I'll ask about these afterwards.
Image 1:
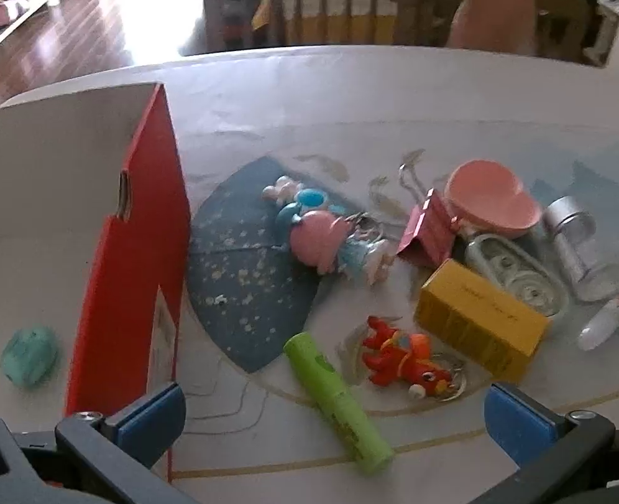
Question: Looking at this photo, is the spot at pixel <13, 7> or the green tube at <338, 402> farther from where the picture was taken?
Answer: the spot at pixel <13, 7>

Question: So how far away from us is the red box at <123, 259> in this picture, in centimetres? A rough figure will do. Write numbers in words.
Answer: eighteen centimetres

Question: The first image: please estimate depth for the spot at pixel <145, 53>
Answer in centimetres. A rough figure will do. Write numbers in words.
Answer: two hundred thirty-three centimetres

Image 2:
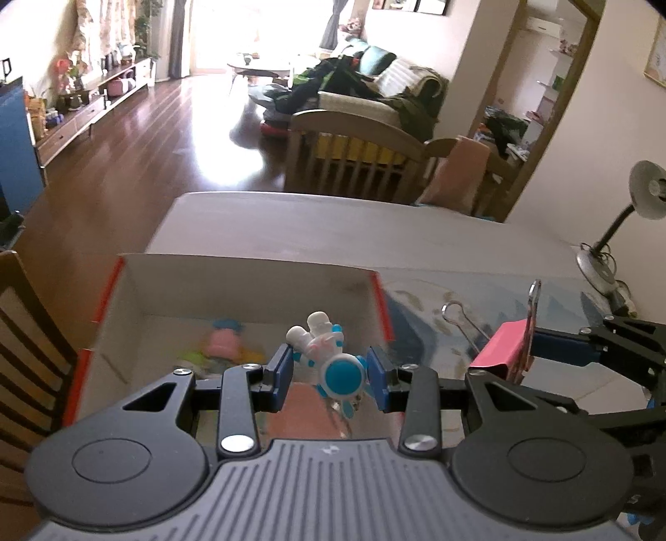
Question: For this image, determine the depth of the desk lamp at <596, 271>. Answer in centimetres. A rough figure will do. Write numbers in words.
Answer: sixty-four centimetres

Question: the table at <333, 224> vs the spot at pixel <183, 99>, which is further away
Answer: the spot at pixel <183, 99>

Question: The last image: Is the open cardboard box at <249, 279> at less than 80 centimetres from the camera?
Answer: yes

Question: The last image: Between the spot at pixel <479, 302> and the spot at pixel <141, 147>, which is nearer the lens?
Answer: the spot at pixel <479, 302>

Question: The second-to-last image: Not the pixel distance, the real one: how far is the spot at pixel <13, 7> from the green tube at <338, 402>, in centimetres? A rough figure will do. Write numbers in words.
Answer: three hundred seventy-seven centimetres

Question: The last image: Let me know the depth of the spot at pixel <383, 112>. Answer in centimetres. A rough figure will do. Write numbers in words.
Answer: one hundred sixty-five centimetres

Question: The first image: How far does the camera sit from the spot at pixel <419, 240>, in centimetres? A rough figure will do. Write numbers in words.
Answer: twenty-seven centimetres

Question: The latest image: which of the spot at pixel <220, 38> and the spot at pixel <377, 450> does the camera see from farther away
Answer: the spot at pixel <220, 38>

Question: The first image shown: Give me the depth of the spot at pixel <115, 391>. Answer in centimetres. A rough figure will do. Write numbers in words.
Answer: fifteen centimetres

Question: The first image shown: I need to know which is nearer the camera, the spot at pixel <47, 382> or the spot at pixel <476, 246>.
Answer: the spot at pixel <47, 382>

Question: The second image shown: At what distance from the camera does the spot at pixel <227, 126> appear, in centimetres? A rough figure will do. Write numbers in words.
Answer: two hundred thirty-nine centimetres

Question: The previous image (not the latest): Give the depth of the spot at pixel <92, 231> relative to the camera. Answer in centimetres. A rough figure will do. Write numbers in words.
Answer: thirty-one centimetres

